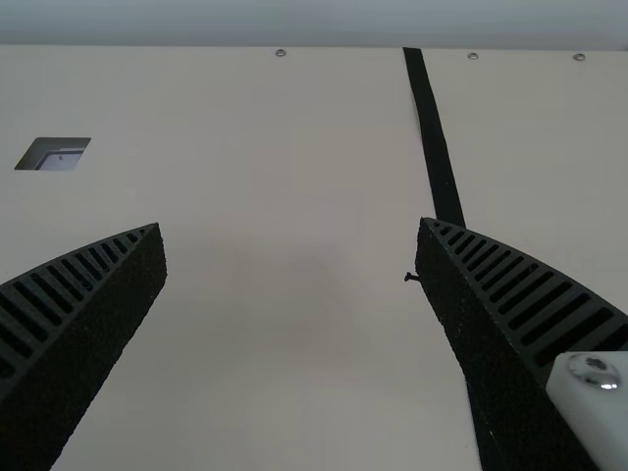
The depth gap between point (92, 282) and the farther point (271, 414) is 160 mm.
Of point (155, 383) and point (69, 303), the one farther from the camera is point (155, 383).
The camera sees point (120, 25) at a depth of 562 mm.
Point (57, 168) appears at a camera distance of 393 mm.
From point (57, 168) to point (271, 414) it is 334 mm.
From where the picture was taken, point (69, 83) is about 486 mm away.
